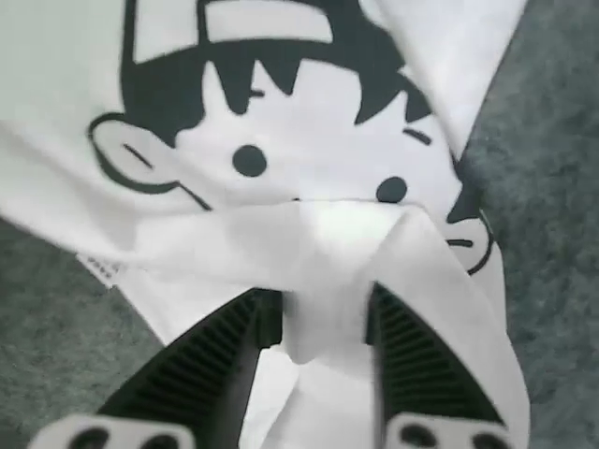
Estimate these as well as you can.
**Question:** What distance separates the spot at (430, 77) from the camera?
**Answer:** 13.0 cm.

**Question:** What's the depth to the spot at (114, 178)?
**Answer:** 14.3 cm.

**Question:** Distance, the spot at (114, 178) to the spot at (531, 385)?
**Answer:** 18.8 cm.

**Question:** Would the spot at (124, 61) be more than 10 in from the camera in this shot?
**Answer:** No.

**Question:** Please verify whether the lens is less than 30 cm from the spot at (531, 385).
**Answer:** Yes.

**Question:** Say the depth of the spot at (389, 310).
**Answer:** 11.8 cm.

